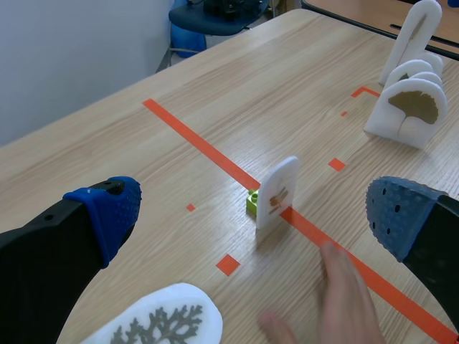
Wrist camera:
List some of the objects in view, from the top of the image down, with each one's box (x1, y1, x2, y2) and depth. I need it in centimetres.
1. dark blue chair: [169, 0, 270, 65]; 142.2 cm
2. blue bag: [171, 0, 207, 58]; 163.5 cm
3. green toy block: [246, 190, 258, 216]; 36.0 cm

